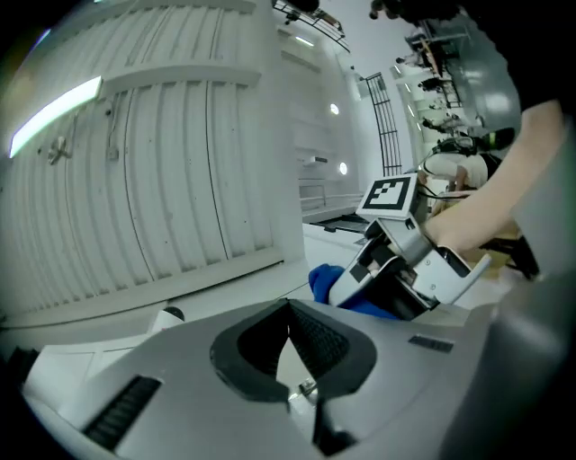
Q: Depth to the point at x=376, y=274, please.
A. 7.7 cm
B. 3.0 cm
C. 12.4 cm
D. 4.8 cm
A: C. 12.4 cm
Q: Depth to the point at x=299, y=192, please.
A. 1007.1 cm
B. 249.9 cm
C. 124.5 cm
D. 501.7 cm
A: C. 124.5 cm
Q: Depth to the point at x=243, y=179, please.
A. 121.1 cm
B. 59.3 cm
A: A. 121.1 cm
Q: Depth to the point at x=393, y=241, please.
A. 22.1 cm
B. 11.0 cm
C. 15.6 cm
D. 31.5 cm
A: B. 11.0 cm
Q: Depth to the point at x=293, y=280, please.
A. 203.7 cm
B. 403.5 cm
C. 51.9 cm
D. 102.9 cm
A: D. 102.9 cm
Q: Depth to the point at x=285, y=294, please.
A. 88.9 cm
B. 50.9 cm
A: A. 88.9 cm
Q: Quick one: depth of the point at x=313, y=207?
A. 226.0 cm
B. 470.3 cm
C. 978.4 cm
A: B. 470.3 cm
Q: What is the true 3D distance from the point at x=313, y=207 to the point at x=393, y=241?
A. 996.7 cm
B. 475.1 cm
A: B. 475.1 cm
